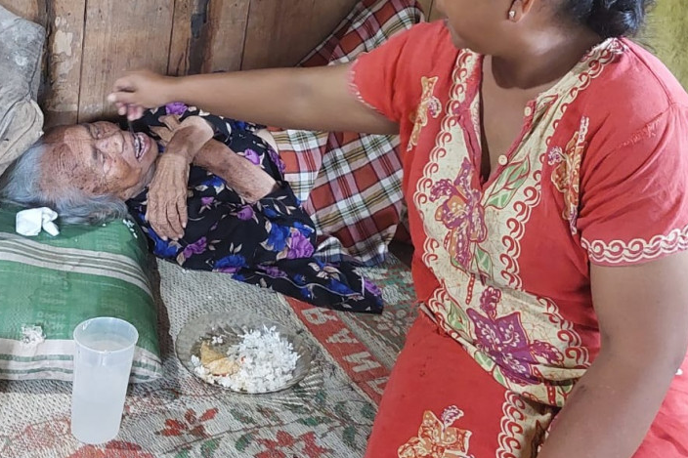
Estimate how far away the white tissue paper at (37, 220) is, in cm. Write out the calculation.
Endpoints: (15, 224), (57, 224)
True size ~ 10.3 cm
Size in pixels = 57 - 15 = 42 px
Focal length ~ 850 px
Distance = focal length * true size / size in pixels = 850 * 10.3 / 42 = 208.5 cm
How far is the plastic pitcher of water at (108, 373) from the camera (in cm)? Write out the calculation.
Endpoints: (106, 316), (101, 445)
True size ~ 23.3 cm
Size in pixels = sqrt((106 - 101)**2 + (445 - 316)**2) = 129 px
Distance = focal length * true size / size in pixels = 850 * 23.3 / 129 = 153.5 cm
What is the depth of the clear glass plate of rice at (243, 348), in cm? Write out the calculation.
Endpoints: (180, 330), (307, 373)
True size ~ 30.7 cm
Size in pixels = sqrt((307 - 180)**2 + (373 - 330)**2) = 134 px
Distance = focal length * true size / size in pixels = 850 * 30.7 / 134 = 194.7 cm
